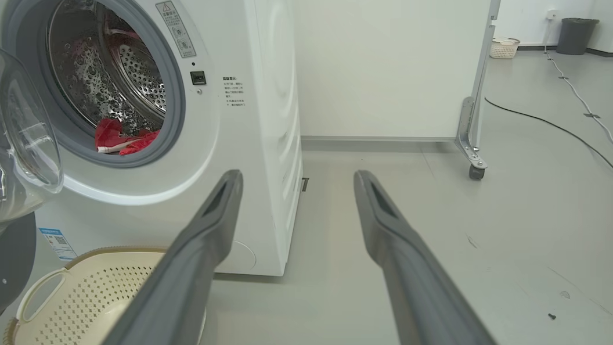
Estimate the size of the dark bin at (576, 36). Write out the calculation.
Physical span: about 25.5 cm
Endpoints: (573, 54), (580, 18)
Span in pixels = sqrt((580 - 573)^2 + (54 - 18)^2) = 37 px
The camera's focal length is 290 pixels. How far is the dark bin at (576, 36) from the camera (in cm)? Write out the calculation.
Depth = focal length * physical span / span in pixels = 290 * 25.5 / 37 = 199.9 cm
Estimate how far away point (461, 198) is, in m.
0.875
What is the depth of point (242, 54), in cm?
40.4
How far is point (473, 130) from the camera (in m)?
1.016
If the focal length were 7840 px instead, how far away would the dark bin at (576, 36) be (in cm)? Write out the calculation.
Depth = focal length * physical span / span in pixels = 7840 * 25.5 / 37 = 5403.2 cm
